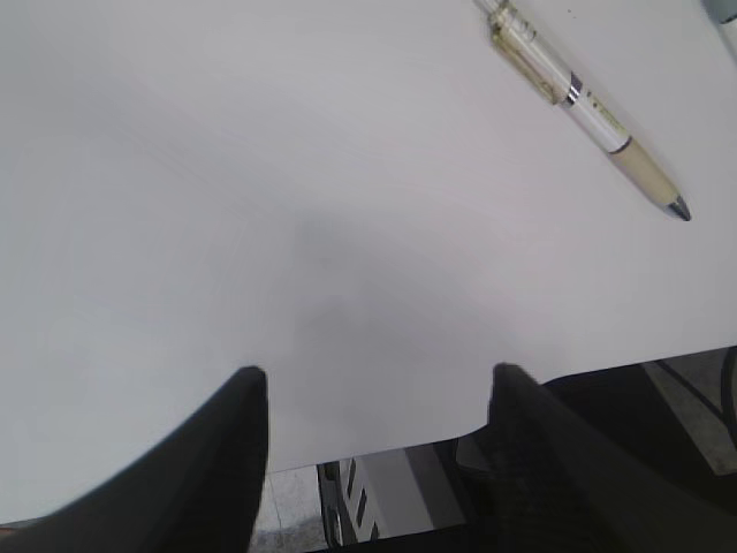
Say whether the surface at (565,478) sits closer to the lens than the surface at (449,280) does.
Yes.
Compute the depth of the surface at (561,304) in camera coordinates. Answer in m. Roughly is fine. Just the number.
0.29
Work out how far the surface at (139,205) is from the camera's viewpoint. Answer in m. Roughly is fine. Just the number.
0.25
